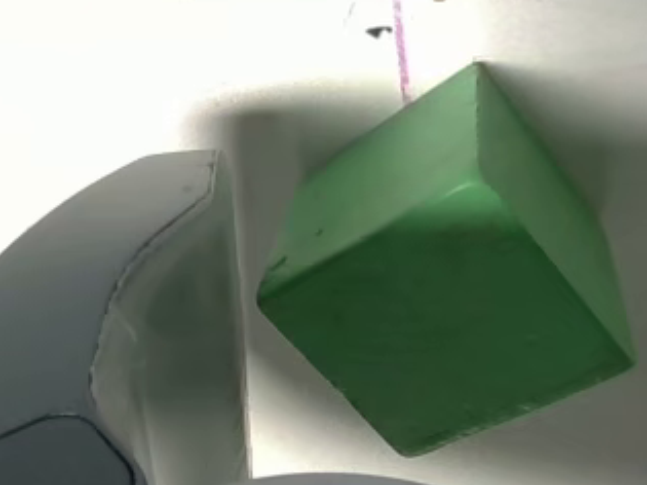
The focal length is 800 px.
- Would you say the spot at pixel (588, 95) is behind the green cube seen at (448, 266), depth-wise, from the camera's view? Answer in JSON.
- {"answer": true}
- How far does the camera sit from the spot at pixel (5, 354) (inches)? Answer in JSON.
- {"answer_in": 3.1}
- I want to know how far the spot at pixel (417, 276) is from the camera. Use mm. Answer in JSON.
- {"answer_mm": 116}
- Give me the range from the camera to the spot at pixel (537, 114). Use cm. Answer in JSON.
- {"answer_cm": 14.2}
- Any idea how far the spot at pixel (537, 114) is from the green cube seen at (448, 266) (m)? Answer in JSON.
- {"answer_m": 0.042}
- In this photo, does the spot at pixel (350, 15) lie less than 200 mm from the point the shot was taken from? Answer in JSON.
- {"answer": true}
